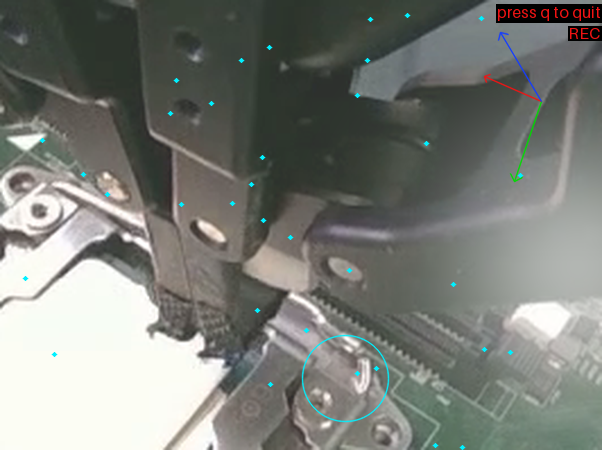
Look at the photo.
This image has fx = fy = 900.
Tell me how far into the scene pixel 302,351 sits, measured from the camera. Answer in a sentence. I'd say 16.7 centimetres.
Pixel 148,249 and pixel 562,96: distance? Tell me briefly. Estimated: 10.4 centimetres.
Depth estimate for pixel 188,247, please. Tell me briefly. About 13.0 centimetres.
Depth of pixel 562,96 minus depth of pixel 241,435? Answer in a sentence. I'd say -6.3 centimetres.
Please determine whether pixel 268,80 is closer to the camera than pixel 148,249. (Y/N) Y
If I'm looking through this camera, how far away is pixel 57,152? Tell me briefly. 19.8 centimetres, roughly.
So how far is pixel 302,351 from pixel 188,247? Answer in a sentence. The distance is about 4.5 centimetres.
